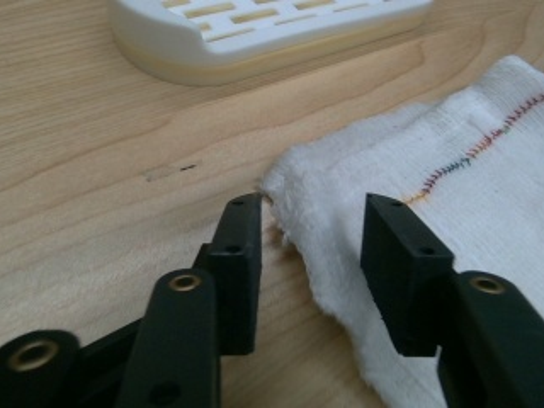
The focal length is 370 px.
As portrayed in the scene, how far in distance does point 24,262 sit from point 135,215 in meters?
0.03

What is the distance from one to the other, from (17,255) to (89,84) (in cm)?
6.7

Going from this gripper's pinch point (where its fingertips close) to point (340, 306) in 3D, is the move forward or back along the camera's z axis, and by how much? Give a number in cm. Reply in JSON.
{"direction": "back", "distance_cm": 2.2}

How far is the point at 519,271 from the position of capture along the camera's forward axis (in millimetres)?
106

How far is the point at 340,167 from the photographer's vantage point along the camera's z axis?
118 mm

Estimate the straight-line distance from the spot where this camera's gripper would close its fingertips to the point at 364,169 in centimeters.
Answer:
2.7

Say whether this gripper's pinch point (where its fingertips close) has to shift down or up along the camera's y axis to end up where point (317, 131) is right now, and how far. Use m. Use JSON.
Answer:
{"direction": "up", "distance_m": 0.036}

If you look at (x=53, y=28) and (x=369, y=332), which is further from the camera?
(x=53, y=28)

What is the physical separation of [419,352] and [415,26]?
0.568 feet

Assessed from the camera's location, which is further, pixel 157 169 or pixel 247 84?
pixel 247 84

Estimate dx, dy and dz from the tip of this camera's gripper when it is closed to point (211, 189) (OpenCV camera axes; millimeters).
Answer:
(-31, -12, 8)

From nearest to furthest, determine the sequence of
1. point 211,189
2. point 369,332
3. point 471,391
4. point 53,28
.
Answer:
1. point 471,391
2. point 369,332
3. point 211,189
4. point 53,28

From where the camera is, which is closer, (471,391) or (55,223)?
(471,391)

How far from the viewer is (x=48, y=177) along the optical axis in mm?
114

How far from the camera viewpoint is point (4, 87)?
0.420 feet

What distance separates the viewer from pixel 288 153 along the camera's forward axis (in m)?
0.12

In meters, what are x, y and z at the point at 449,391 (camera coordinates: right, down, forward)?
(0.033, 0.034, 0.066)

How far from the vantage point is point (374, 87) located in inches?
6.38

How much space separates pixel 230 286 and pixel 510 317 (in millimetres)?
49

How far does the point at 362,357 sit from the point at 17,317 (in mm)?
87

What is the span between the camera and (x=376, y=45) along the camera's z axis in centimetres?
17.8

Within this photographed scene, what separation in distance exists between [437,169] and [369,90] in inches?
2.05

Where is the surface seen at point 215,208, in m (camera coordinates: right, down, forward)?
(-0.018, 0.001, 0.119)

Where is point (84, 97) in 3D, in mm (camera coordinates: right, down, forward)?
(-67, -38, 132)

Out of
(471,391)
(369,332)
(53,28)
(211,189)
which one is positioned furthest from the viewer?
(53,28)

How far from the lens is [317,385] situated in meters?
0.10

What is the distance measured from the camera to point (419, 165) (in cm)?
12.6
